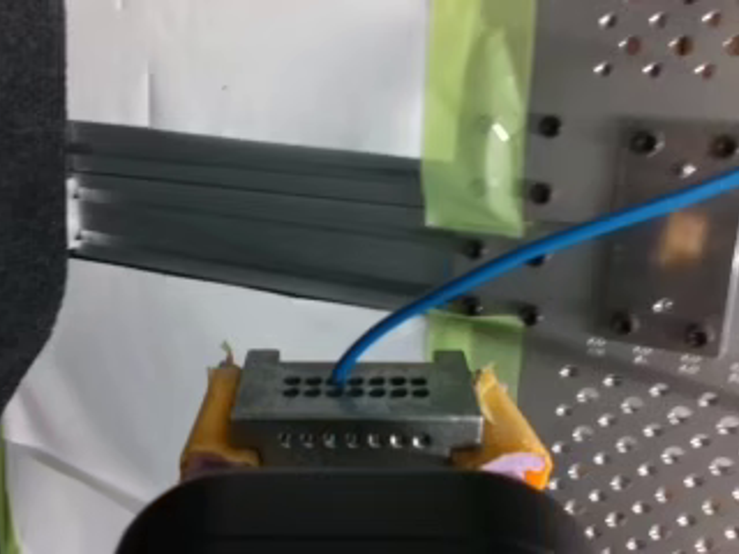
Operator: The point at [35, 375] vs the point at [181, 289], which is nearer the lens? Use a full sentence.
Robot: Of the two, the point at [35, 375] and the point at [181, 289], the one nearest the camera is the point at [181, 289].
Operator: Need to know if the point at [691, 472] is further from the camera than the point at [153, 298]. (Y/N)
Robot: N.
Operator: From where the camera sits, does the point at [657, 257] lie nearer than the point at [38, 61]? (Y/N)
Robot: Y.
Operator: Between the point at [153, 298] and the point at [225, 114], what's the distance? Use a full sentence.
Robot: The point at [153, 298] and the point at [225, 114] are 13.8 cm apart.
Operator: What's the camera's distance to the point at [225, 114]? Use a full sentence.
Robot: The point at [225, 114] has a depth from the camera of 40.4 cm.
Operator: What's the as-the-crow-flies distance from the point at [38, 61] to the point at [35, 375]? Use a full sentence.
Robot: The point at [38, 61] and the point at [35, 375] are 24.1 cm apart.
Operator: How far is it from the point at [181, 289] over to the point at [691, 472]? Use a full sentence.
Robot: The Euclidean distance from the point at [181, 289] to the point at [691, 472] measures 30.8 cm.
